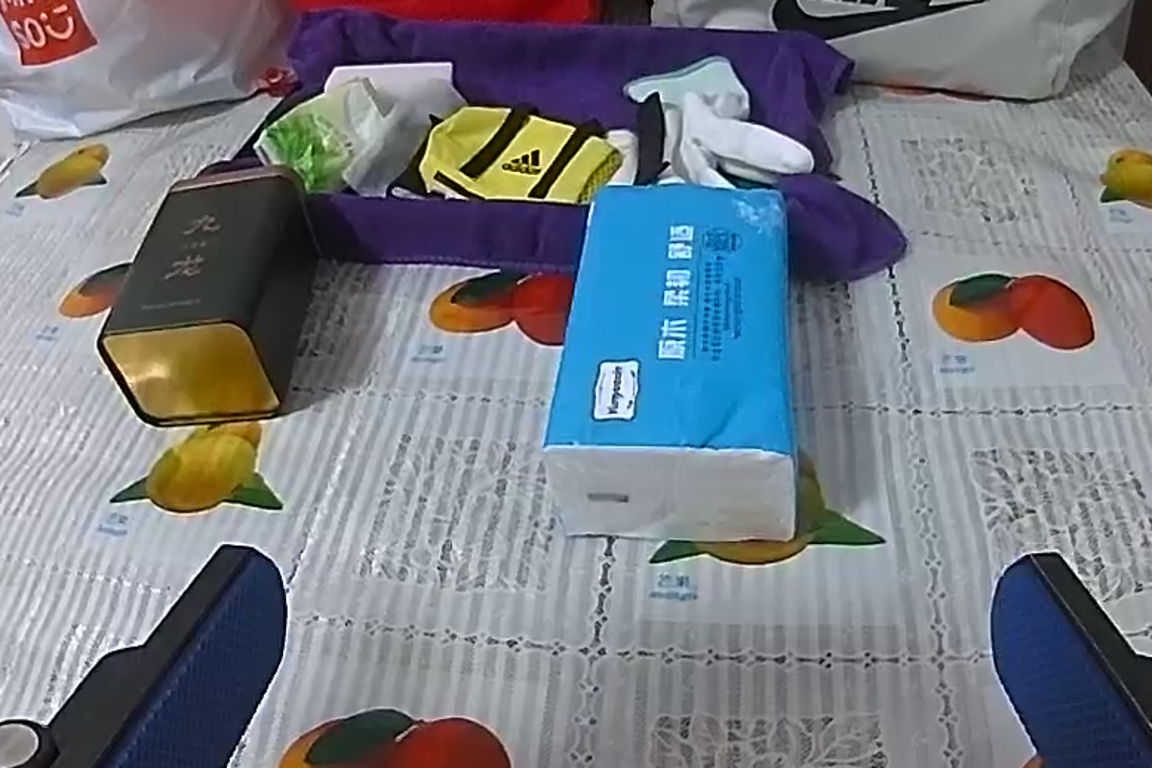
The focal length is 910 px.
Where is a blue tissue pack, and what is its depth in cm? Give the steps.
Location: (675, 417)
Endpoints: (561, 362), (788, 362)
Apparent size = 788 - 561 = 227 px
Actual size ≈ 8.4 cm
Distance = focal length * actual size / apparent size = 910 * 8.4 / 227 = 33.7 cm
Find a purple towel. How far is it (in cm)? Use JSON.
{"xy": [550, 68], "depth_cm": 60.9}
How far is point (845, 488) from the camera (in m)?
0.359
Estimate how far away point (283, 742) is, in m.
0.281
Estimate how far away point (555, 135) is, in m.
0.509
